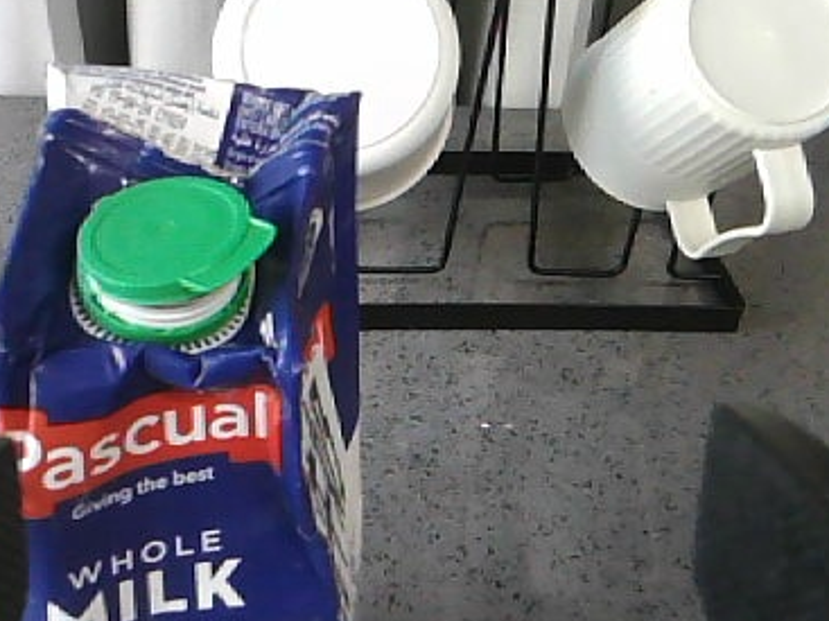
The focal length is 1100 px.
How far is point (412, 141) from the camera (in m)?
0.377
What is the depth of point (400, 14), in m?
0.376
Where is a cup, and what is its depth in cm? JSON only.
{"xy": [710, 89], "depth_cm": 37.8}
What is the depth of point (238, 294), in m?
0.189
